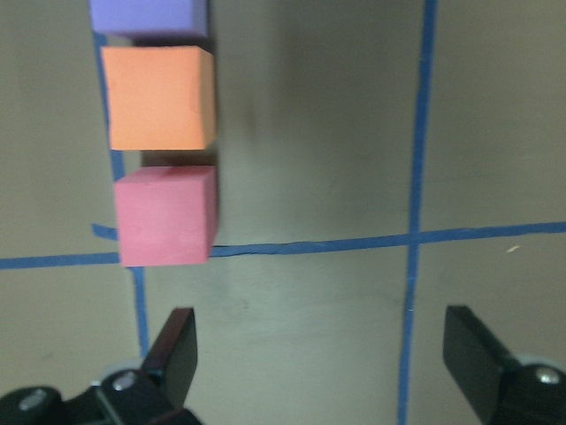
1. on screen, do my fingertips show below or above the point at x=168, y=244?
below
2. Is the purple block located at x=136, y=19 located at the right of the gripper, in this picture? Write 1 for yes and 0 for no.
0
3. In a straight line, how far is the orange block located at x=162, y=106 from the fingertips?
16.8 cm
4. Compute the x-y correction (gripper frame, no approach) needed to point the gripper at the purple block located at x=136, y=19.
10.2 cm left, then 12.9 cm up
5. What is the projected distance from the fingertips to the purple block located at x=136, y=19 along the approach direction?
10.3 cm
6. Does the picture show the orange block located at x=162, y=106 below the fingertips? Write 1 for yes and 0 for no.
0
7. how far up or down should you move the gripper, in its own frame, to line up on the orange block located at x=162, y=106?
8.1 cm up
